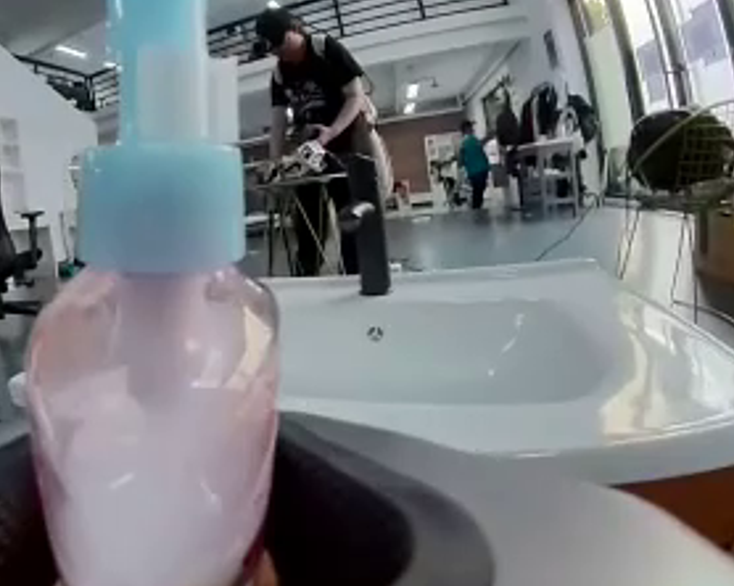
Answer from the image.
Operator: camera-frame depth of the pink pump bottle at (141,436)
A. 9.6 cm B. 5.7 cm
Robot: B
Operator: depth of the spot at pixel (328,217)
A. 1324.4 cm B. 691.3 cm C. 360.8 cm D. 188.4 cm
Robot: D
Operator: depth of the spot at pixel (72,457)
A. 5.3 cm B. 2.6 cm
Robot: A
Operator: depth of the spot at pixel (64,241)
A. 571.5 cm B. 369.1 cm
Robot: B
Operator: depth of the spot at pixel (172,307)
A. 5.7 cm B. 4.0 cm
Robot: A
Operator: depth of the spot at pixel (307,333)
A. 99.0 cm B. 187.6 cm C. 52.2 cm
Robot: C
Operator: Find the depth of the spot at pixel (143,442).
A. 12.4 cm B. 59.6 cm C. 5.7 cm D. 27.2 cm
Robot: C
